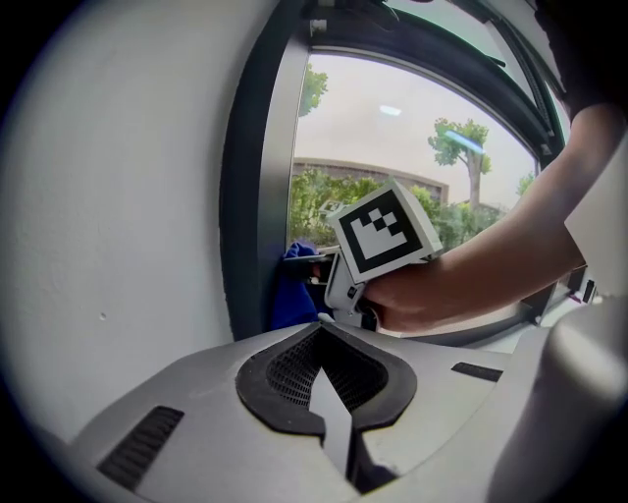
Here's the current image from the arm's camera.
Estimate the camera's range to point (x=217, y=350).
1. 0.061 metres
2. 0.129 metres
1.
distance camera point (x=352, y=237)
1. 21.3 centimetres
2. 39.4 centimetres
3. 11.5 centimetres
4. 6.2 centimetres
3.
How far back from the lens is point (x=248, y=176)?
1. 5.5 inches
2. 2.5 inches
1.
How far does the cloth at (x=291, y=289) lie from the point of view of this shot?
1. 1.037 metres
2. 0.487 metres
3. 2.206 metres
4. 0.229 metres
4.
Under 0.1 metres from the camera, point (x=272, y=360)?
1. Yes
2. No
1.
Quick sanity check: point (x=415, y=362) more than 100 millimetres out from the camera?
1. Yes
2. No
2.
